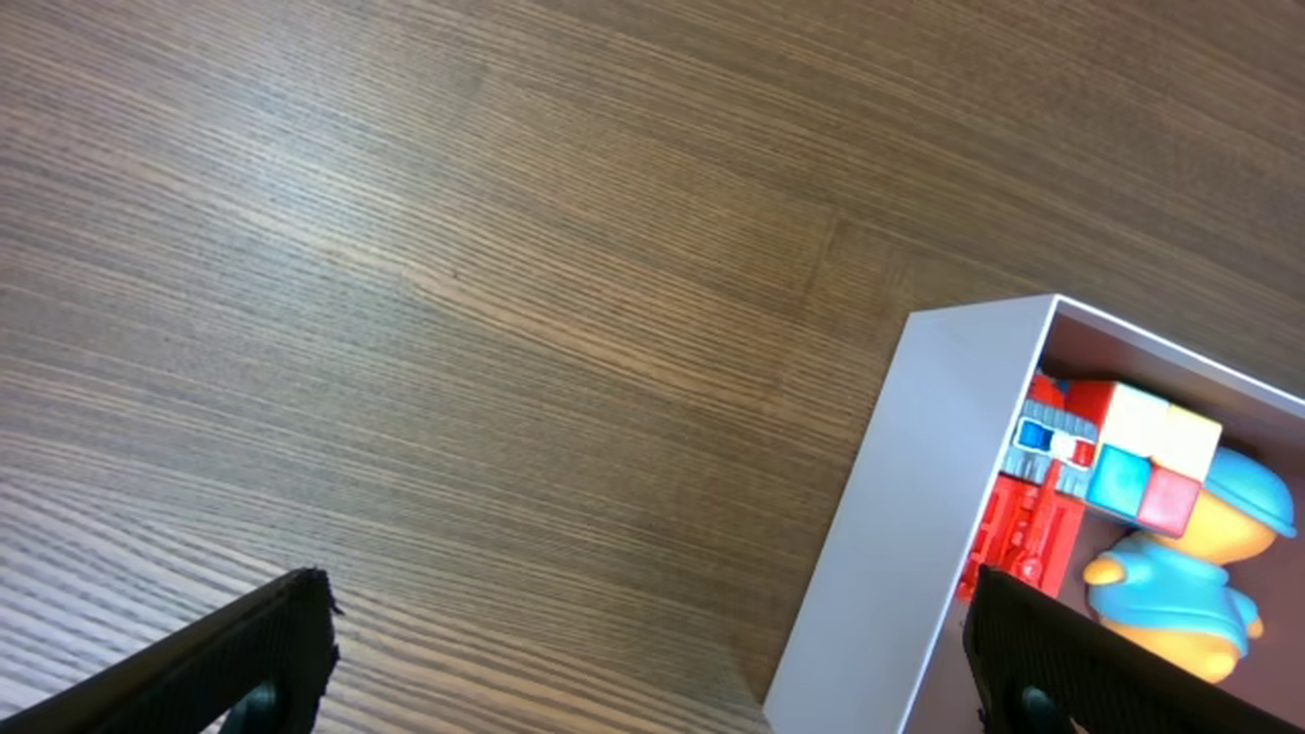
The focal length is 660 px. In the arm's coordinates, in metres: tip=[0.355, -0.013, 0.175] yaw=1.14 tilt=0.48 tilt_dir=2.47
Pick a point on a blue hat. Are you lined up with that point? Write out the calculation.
Blue hat: pixel (1244, 482)
Spot straight below the gripper: (596, 453)
Gap right in the image ≈ 0.262 m
Gap up in the image ≈ -0.008 m
Image right, in the arm's axes = (cos(yaw), sin(yaw)) = (cos(1.14), sin(1.14)) = (0.418, 0.909)
Image up, in the arm's axes = (-sin(yaw), cos(yaw)) = (-0.909, 0.418)
Move = gap right * image right + gap up * image up = 0.262 * (0.418, 0.909) + (-0.008) * (-0.909, 0.418) = (0.117, 0.235) m
New position = tip + move = (0.355, -0.013) + (0.117, 0.235) = (0.472, 0.222) m
Distance to move = sqrt(0.117^2 + 0.235^2) = 0.263 m
Lined up (within 0.02 m)? 0.263 >= 0.02, so no
